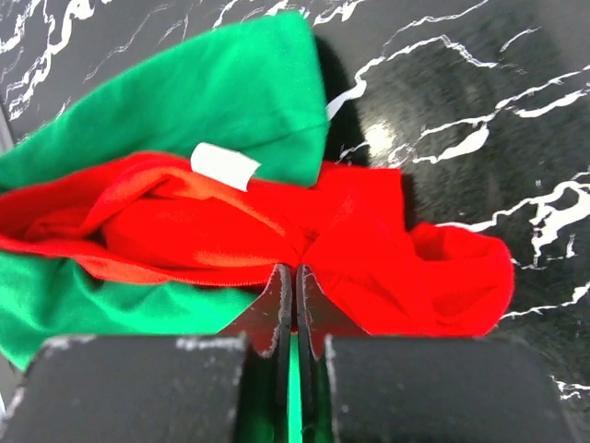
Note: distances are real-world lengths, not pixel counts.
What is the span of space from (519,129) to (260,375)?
0.194m

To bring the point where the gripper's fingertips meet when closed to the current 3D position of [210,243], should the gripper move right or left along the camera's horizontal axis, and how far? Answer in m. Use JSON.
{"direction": "left", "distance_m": 0.039}

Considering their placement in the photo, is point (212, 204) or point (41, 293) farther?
point (41, 293)

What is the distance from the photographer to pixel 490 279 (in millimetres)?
161

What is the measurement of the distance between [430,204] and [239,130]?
0.114 m

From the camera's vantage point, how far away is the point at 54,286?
0.651 feet

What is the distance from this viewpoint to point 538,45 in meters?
0.177

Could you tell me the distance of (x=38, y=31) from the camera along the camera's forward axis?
332 millimetres

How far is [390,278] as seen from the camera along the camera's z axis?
15.4cm

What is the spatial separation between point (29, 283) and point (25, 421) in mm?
201

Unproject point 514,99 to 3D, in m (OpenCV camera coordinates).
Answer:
(0.111, -0.065, 0.183)

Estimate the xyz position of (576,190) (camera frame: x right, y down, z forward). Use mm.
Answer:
(137, -17, 175)

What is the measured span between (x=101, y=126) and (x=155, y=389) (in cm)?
21.4

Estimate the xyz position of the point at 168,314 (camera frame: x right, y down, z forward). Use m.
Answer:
(-0.067, 0.045, 0.183)

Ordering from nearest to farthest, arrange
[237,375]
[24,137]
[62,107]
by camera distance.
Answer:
[237,375] < [62,107] < [24,137]

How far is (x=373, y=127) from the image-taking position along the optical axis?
0.213 m

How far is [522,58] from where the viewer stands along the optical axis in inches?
7.09

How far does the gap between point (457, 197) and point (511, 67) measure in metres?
0.070

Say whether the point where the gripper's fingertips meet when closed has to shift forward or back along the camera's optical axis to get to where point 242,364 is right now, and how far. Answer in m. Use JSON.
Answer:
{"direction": "back", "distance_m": 0.114}

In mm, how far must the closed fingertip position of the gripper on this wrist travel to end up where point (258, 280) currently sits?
18

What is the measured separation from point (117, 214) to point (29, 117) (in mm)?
256

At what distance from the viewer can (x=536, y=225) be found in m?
0.183

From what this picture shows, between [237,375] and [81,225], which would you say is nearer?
[237,375]

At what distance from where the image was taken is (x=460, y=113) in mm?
194

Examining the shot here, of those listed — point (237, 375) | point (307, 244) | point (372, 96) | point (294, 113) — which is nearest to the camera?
point (237, 375)

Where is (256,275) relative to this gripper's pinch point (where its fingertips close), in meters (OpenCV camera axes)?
(-0.017, 0.003, 0.010)

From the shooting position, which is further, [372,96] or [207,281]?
[372,96]
